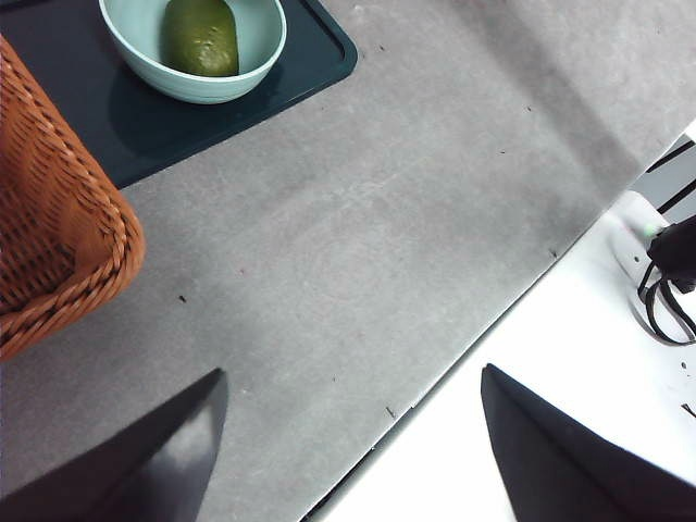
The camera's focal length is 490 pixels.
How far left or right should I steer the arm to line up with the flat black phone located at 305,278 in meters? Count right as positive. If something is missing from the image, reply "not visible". not visible
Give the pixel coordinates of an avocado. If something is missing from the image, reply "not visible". 201,35
